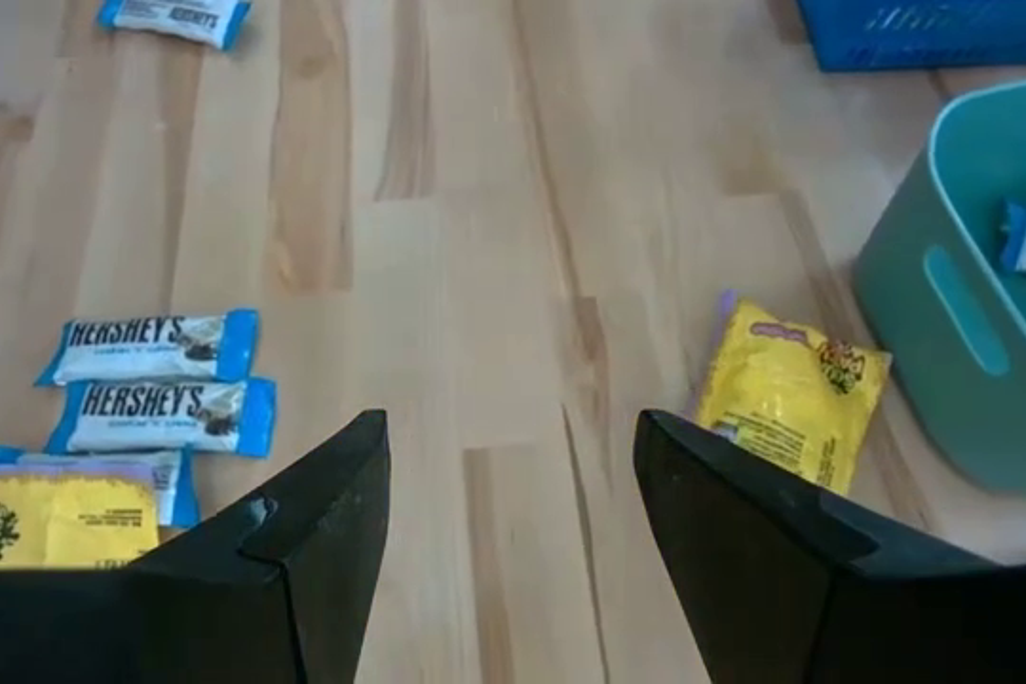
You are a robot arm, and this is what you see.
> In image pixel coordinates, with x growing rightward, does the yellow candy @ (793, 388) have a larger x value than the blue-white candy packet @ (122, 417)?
yes
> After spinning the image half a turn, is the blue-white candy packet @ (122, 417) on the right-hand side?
yes
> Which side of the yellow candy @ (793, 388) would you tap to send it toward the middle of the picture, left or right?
right
